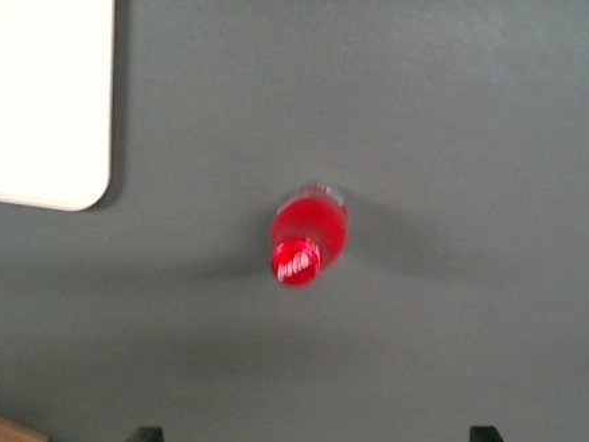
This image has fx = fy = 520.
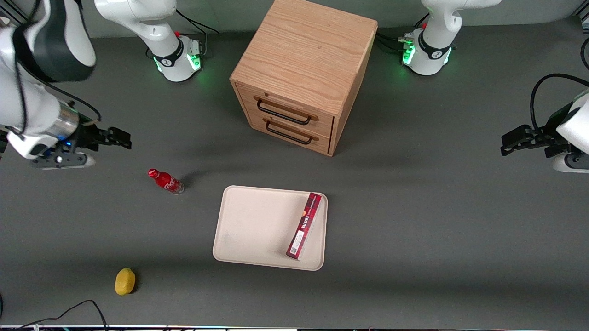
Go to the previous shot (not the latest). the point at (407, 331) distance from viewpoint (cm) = 45.7
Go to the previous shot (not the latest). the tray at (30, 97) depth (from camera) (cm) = 46.0
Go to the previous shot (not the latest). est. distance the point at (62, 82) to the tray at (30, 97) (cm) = 3.1
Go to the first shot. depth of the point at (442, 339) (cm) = 45.4
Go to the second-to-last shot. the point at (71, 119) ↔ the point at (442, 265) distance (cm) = 33.9
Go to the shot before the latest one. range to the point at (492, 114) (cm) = 42.2
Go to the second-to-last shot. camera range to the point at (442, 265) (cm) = 44.4
